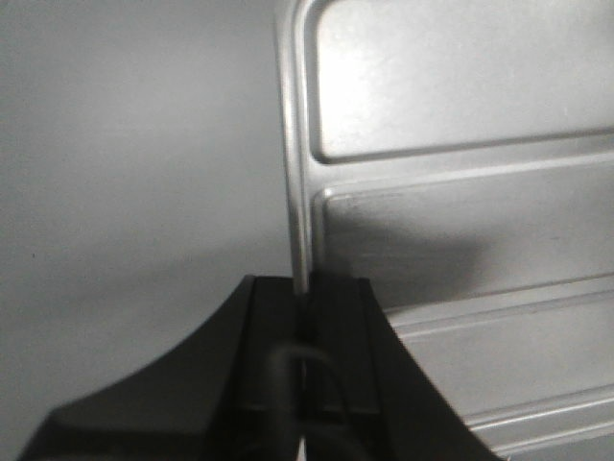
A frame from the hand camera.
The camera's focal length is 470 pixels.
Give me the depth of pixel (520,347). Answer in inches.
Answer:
About 6.0 inches
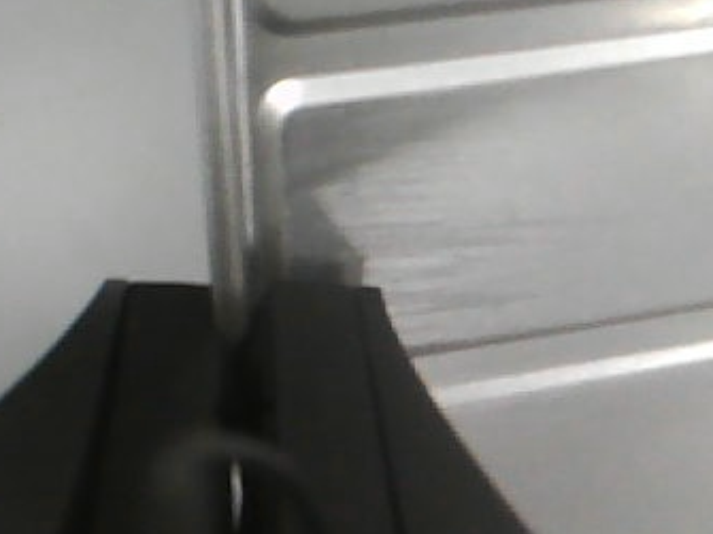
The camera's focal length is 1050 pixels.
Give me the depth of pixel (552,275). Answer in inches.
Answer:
About 6.3 inches
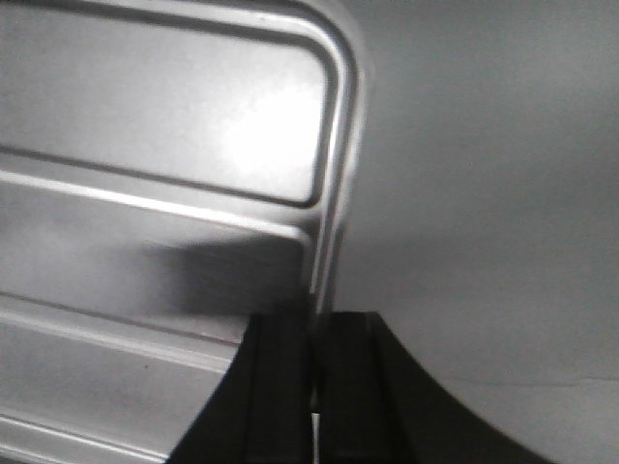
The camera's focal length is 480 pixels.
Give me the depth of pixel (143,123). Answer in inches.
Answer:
About 4.7 inches
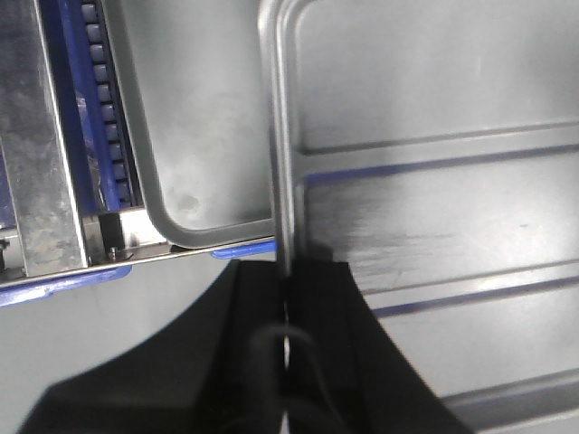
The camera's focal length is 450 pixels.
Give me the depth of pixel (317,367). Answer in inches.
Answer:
About 3.0 inches
